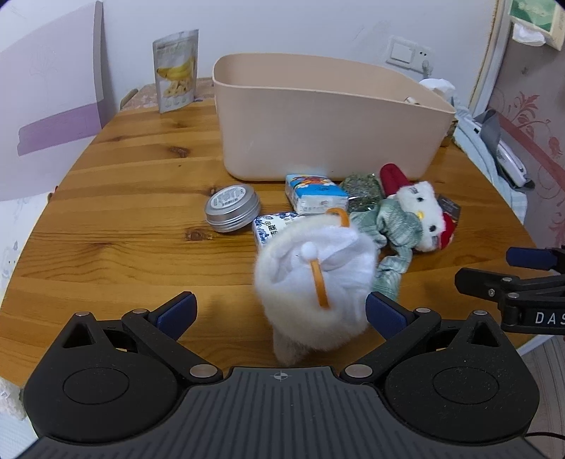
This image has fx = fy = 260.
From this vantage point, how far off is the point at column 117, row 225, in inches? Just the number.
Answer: 9.5
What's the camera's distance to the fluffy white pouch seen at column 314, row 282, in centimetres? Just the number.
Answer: 15.4
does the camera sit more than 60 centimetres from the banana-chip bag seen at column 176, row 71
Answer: No.
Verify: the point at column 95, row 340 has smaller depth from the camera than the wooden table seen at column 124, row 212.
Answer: Yes.
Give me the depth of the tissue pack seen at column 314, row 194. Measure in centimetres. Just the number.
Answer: 22.9
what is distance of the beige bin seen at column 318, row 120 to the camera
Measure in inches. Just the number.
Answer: 9.0
